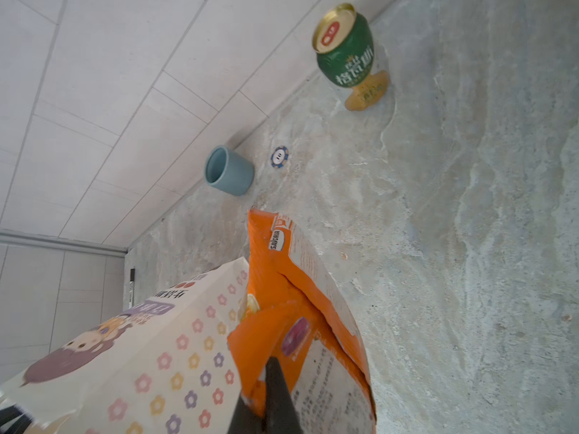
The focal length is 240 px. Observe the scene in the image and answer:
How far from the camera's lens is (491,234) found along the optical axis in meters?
0.268

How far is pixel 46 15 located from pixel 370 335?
577 millimetres

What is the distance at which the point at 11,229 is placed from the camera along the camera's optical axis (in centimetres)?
62.0

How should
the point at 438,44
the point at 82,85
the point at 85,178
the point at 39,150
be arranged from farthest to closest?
the point at 85,178 → the point at 39,150 → the point at 82,85 → the point at 438,44

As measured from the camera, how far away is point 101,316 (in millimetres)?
738

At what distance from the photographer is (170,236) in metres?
0.657

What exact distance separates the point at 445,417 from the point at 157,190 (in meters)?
0.708

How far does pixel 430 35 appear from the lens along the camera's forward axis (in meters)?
0.358

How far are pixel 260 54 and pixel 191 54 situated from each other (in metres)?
0.115

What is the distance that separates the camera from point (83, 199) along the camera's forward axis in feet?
1.985

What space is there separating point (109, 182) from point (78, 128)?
163 millimetres

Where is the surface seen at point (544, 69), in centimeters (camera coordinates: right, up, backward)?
(24.8, 13.5, -28.1)

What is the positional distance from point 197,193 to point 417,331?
54.0cm

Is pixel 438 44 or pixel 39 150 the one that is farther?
pixel 39 150

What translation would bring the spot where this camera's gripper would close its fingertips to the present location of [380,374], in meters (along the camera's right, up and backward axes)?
(0.118, -0.118, -0.200)

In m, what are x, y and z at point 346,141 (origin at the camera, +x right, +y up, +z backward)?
(0.085, 0.106, -0.393)

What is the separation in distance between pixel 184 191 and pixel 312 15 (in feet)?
1.592

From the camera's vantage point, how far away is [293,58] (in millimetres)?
454

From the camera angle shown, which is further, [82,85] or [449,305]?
[82,85]

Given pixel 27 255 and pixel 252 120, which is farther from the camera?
pixel 27 255

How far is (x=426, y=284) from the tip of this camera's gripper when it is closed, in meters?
0.257

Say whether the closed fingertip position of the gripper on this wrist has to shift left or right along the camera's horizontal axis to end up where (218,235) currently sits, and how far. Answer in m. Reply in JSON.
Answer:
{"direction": "left", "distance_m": 0.150}

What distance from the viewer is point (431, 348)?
27.1 centimetres

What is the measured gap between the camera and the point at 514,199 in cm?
26.6

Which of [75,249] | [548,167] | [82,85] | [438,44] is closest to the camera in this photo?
[548,167]

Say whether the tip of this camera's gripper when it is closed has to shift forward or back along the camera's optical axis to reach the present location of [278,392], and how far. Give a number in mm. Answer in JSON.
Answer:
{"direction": "back", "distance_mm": 22}

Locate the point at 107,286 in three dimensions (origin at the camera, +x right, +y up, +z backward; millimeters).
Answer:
(-644, -229, -783)
